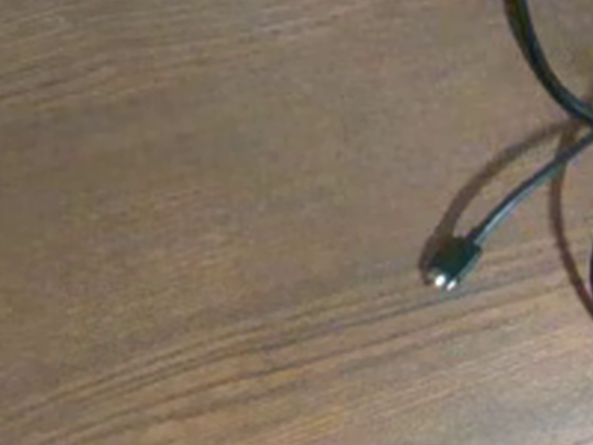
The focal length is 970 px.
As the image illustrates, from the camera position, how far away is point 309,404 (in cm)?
46.1

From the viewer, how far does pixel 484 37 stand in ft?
1.885

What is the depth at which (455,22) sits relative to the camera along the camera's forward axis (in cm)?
57.1

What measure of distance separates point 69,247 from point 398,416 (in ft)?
0.578

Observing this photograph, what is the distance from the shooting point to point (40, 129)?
0.464 m

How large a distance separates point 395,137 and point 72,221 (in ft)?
0.581

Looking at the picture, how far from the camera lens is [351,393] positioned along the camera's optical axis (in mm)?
471

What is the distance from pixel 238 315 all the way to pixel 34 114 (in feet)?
0.459

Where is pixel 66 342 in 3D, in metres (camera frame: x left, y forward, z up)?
(0.105, 0.430, -0.054)

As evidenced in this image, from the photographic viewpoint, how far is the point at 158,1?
1.683ft

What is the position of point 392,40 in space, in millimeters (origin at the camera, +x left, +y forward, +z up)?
(-46, 553, 95)

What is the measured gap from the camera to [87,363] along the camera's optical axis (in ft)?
1.411

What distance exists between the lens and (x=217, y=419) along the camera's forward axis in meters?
0.443

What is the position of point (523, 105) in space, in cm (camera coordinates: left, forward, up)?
(-11.5, 56.6, 6.0)

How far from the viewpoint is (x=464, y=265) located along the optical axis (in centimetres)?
51.3

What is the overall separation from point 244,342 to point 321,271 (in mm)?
55

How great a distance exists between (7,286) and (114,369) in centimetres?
6.3
